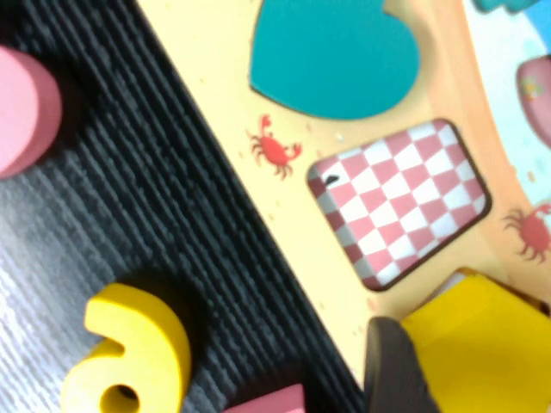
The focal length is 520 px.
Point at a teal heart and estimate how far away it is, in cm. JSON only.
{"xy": [334, 53], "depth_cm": 10.7}
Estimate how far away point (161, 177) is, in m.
0.124
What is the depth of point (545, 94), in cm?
11.3
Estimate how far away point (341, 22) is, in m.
0.106
